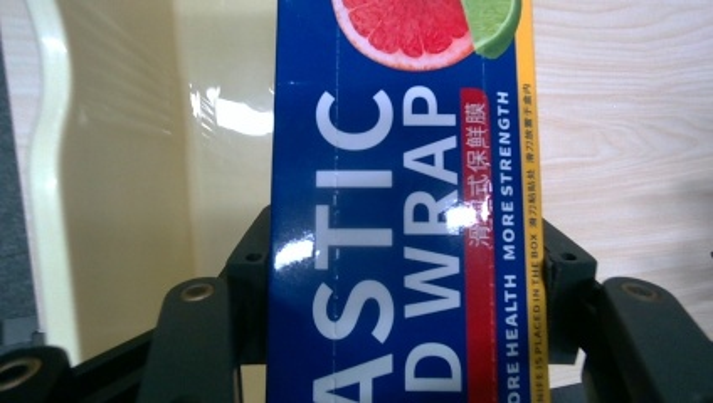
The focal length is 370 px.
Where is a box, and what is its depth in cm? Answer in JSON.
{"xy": [407, 293], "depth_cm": 6.9}
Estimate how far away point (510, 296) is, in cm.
7.0
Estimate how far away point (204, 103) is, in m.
0.270
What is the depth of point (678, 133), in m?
0.373
